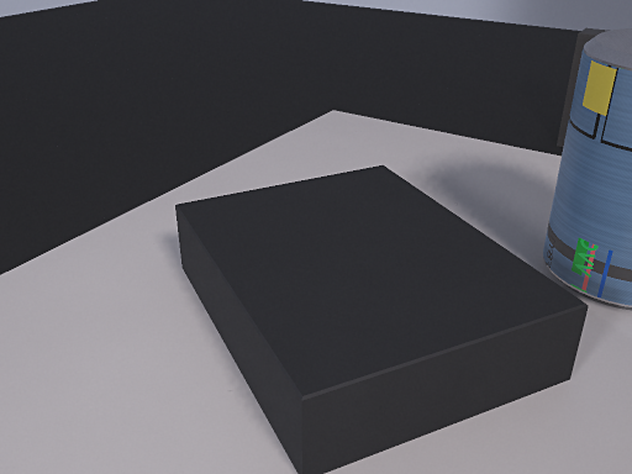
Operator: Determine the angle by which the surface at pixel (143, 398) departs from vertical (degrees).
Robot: about 90°
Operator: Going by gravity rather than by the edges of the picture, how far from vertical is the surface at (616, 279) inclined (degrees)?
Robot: about 0°
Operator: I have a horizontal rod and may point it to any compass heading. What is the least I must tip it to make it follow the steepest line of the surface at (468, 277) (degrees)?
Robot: about 0°
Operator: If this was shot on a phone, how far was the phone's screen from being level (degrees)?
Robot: about 61°
